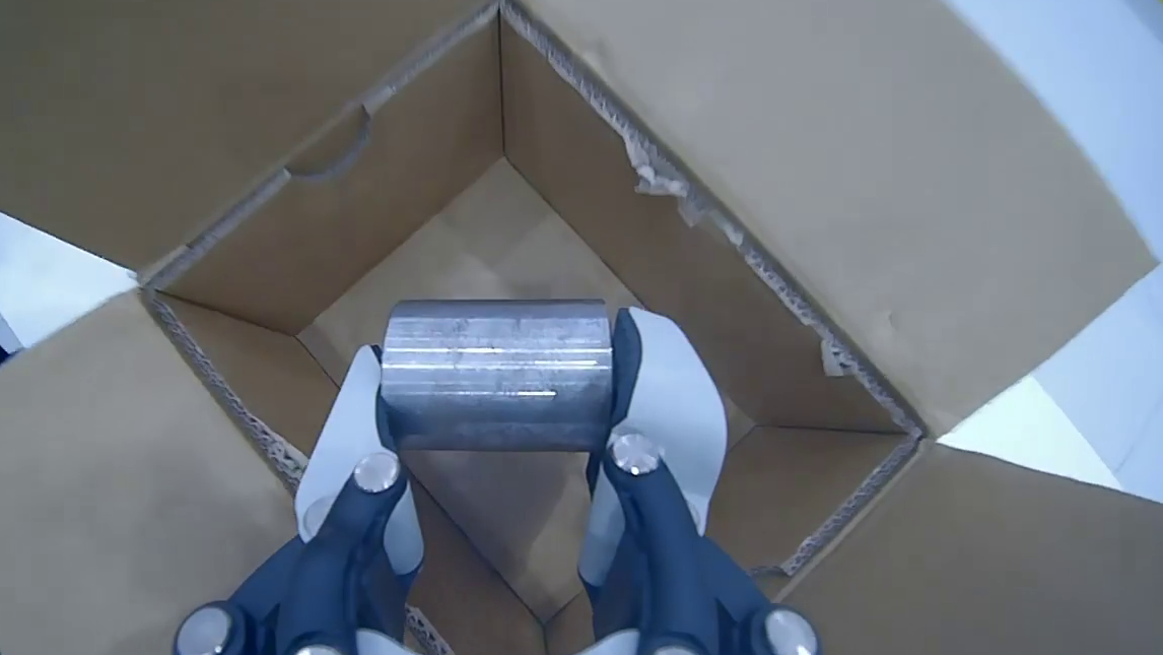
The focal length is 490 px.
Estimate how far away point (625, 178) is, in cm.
26.6
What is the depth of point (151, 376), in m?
0.214
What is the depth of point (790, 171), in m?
0.217
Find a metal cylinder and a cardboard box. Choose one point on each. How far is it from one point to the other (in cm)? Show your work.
Metal cylinder: pixel (469, 373), depth ~ 10.9 cm
Cardboard box: pixel (262, 79), depth ~ 19.4 cm
Gap in the image plane ~ 14.6 cm
Depth gap = 19.4 - 10.9 = 8.5 cm
Total distance = sqrt(gap in the image plane**2 + depth gap**2) = sqrt(14.6**2 + 8.5**2) = 16.9 cm
